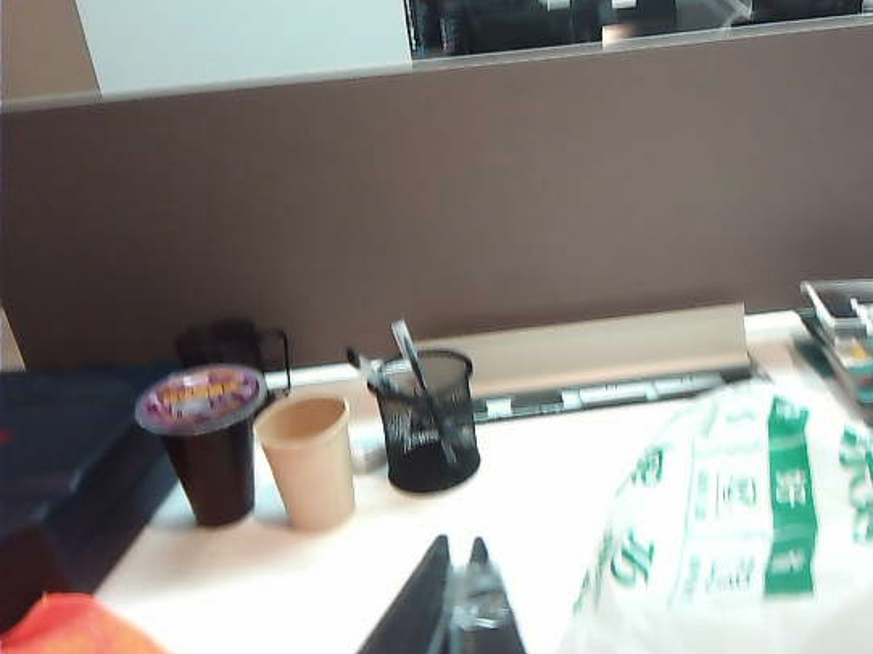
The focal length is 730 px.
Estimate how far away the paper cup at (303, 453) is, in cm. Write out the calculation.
Real size: about 10.5 cm
Opposite edges: (300, 397), (308, 529)
Size in the image = sqrt((308 - 300)^2 + (529 - 397)^2) = 132 px
Depth = focal length * real size / size in the image = 730 * 10.5 / 132 = 58.1 cm
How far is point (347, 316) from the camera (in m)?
0.80
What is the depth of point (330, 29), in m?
2.18
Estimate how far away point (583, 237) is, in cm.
79.2
